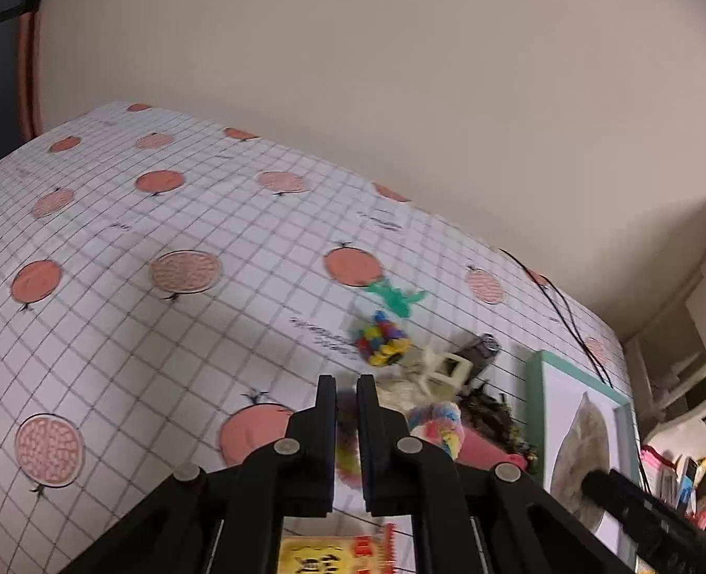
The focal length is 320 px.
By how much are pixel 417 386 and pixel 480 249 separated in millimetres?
316

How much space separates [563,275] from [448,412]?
1.867ft

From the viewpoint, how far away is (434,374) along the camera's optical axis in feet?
0.863

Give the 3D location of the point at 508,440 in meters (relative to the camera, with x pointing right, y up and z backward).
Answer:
(0.143, -0.137, -0.241)

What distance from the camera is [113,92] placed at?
551mm

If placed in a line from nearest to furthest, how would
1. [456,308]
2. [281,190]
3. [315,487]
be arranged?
[315,487] → [456,308] → [281,190]

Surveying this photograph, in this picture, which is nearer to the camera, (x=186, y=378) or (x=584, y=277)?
(x=186, y=378)

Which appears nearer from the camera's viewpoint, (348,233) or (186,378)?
(186,378)

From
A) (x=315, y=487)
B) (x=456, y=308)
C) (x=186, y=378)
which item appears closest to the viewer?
(x=315, y=487)

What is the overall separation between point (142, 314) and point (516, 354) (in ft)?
1.360

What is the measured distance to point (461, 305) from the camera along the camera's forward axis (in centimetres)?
38.2

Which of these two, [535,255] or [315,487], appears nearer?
[315,487]

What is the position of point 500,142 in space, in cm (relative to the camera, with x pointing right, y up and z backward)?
(24.2, 23.9, -44.6)

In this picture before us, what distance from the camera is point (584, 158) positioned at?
1.320 feet

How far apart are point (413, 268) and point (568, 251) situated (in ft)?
1.161

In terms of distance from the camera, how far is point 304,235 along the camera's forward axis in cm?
37.5

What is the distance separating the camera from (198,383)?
0.219 meters

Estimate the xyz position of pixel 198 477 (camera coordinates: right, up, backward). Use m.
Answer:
(-0.037, -0.045, -0.060)

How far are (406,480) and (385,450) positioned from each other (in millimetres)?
11

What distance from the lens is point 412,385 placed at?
0.257 m

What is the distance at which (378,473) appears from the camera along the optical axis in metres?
0.069

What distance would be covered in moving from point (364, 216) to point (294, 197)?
10.1 cm

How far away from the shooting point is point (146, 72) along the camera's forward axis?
1.676 ft
